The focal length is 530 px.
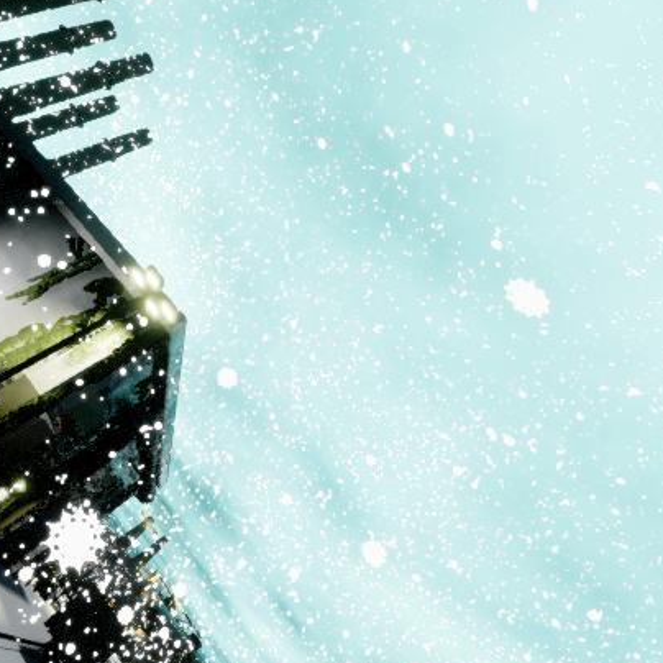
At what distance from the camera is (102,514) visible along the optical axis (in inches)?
1327

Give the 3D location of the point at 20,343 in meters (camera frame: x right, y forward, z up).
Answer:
(-11.63, 18.15, -0.41)

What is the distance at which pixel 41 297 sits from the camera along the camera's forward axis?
19318 mm

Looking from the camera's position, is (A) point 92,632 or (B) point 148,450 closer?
(A) point 92,632

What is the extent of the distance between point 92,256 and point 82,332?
18.5ft

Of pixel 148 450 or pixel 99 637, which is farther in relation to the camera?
pixel 148 450

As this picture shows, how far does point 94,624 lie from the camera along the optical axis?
22.7m

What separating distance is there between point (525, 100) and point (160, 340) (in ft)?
50.6

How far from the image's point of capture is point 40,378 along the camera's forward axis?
1728 cm

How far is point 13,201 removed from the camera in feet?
69.5

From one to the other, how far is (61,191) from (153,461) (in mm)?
15312

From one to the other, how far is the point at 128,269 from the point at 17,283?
4.44 m

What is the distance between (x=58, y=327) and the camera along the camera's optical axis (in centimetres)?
1887

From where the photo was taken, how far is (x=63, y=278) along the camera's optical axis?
19910mm

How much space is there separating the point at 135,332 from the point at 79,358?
2.23m

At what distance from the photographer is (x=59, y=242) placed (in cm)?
2083

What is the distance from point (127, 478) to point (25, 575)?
29621mm

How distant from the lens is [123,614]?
5.76 m

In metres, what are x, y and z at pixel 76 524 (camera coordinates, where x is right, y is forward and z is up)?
(-0.78, 1.54, -0.58)

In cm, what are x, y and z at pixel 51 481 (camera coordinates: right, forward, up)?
(-1369, 2434, -715)
